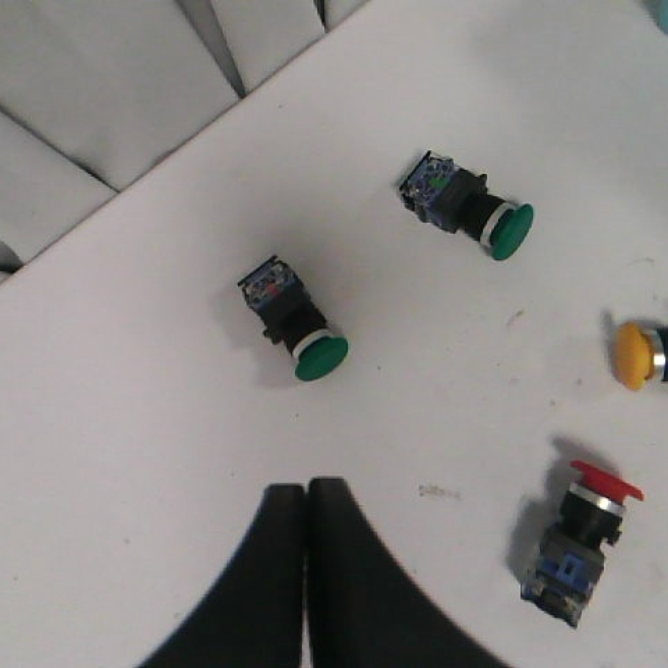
Q: If I nudge the green button at x=326, y=354 away from the red cap at x=597, y=480, which way does it travel in the photo, left or right?
A: left
Q: In the camera view, does sliding the green button at x=326, y=354 away from the yellow button at x=632, y=348 mean moving it right or left?
A: left
Q: If you had to point to where the yellow button at x=632, y=348 is, would you point left or right of centre?
A: right
